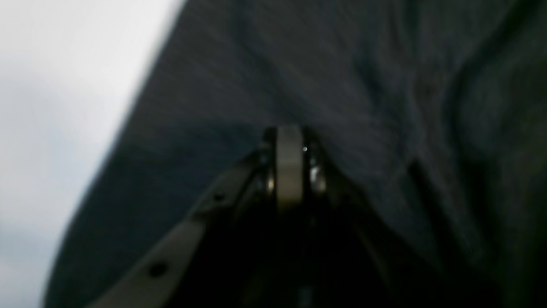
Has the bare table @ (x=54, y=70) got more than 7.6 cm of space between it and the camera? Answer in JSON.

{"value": true}

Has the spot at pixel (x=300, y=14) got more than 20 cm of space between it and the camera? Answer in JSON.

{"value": false}

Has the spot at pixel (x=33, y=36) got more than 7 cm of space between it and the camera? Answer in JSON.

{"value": true}

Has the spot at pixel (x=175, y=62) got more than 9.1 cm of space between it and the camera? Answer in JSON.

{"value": true}

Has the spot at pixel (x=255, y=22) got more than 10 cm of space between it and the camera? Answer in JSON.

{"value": true}

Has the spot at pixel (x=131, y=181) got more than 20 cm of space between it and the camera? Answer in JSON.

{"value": false}

